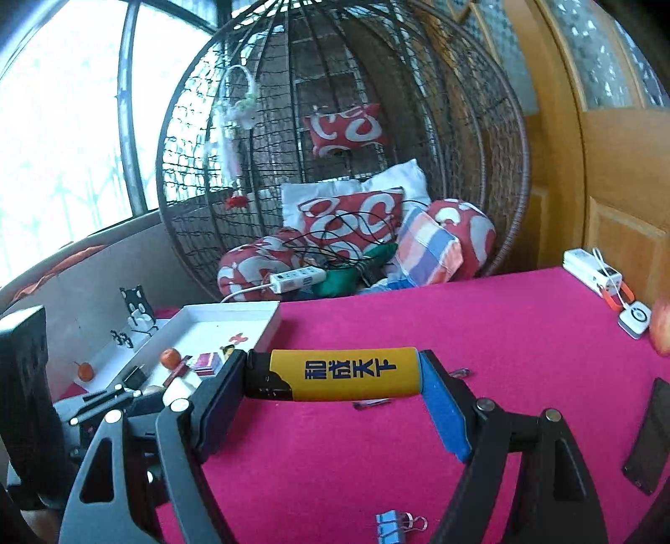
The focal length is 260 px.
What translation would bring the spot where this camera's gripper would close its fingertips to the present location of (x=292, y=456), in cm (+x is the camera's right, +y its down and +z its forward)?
(-4.2, 14.5, 9.4)

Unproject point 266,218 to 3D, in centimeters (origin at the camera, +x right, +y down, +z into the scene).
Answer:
(-24.9, -24.6, 95.2)

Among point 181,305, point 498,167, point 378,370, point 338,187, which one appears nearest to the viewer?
point 378,370

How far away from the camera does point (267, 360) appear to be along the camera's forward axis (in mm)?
108

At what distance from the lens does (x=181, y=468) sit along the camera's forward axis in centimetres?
4.5

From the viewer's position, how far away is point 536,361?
0.800 feet

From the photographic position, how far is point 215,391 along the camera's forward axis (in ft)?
0.258

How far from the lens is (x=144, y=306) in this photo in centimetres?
49.4

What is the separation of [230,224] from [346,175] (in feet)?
1.734

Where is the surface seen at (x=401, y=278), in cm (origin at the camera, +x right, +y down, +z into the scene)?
(16.2, -1.0, 58.9)

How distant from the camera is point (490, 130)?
1.689ft

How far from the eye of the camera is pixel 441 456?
0.188m

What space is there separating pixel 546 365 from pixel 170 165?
93.3cm

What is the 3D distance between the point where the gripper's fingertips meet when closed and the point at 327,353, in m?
0.019

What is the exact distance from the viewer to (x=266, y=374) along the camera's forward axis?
0.339ft

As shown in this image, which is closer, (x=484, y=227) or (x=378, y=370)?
(x=378, y=370)

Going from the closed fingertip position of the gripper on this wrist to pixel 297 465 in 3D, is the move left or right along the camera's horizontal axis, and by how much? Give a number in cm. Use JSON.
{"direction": "left", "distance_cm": 3.5}

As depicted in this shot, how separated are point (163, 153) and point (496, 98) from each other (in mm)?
891

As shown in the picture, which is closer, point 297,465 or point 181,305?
point 297,465

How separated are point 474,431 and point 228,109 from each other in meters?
0.844

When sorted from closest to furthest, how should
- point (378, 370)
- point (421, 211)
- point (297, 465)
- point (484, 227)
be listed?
point (378, 370)
point (297, 465)
point (484, 227)
point (421, 211)

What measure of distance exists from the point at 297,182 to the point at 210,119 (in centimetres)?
46.2

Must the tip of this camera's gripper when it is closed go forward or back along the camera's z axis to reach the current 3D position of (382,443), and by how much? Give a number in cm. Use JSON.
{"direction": "forward", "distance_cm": 9.2}

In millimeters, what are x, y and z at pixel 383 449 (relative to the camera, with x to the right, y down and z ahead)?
(51, 165, 213)

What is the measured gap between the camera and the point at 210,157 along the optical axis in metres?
0.708

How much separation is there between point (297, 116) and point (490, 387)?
1.085m

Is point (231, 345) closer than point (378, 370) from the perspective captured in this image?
No
